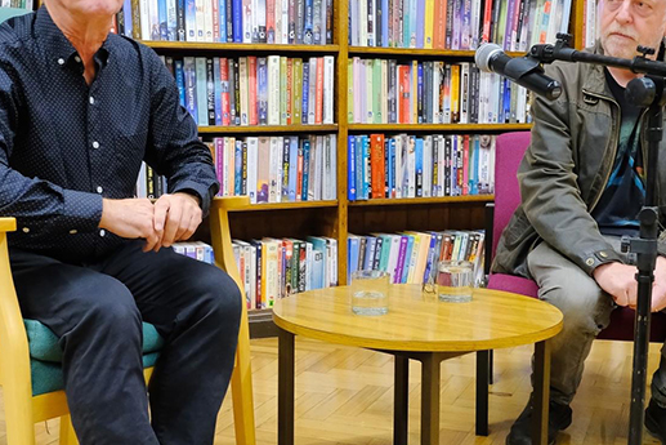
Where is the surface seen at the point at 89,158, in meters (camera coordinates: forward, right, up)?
(1.79, -0.46, 0.12)

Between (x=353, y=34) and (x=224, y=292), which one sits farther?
(x=353, y=34)

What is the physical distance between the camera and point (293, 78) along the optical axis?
3.44m

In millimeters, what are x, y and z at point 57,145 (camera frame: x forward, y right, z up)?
(1749, -510, 143)

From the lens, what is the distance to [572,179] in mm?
2271

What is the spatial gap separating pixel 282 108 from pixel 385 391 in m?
1.18

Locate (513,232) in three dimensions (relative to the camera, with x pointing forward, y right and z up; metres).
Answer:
(2.41, 0.45, -0.03)

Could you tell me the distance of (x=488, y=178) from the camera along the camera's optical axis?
3814mm

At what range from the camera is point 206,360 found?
5.39ft

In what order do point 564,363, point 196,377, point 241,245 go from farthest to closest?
point 241,245, point 564,363, point 196,377

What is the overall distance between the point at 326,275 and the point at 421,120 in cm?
70

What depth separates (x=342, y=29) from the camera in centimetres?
345

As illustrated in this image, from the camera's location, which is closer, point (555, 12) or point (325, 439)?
point (325, 439)

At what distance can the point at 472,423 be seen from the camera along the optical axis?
2.45 m

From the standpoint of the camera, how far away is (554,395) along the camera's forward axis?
7.46 feet

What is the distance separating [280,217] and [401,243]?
48 centimetres

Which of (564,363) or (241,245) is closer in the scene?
(564,363)

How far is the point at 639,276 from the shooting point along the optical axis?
52.6 inches

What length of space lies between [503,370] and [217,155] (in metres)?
1.22

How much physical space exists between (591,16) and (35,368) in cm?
303

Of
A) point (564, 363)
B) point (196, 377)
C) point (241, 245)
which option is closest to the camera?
point (196, 377)

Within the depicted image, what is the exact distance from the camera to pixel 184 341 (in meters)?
1.65

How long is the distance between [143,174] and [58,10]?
1.53m
